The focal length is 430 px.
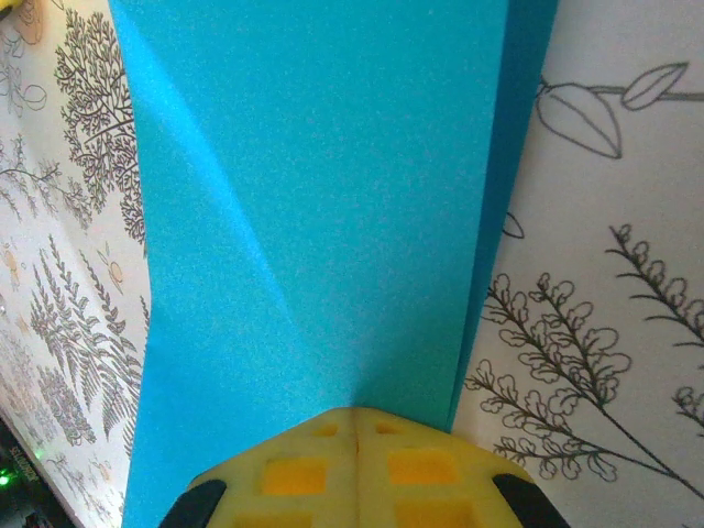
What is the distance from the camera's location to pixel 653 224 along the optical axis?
50mm

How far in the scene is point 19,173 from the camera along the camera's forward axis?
0.174 metres

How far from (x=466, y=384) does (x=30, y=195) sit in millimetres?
189

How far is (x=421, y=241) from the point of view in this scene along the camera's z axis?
6.8 cm

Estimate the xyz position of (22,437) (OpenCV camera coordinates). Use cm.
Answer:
(-27.7, 14.4, 35.4)

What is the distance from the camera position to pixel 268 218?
0.088 metres

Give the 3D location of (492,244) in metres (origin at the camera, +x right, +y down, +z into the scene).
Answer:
(0.020, -0.003, 0.063)

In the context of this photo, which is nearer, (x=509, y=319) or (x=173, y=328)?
(x=509, y=319)

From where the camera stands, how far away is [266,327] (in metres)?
0.099

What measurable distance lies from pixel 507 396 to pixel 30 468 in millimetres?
441

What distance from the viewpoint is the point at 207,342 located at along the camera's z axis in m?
0.117

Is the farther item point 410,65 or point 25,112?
point 25,112

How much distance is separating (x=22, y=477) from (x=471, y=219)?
45.1cm

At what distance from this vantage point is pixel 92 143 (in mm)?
128

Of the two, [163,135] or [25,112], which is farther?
[25,112]

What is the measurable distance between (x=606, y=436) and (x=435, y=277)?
1.31 inches

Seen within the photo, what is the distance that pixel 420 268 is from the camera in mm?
70

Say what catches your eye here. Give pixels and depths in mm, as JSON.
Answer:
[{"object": "teal paper", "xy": [319, 209], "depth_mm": 79}]
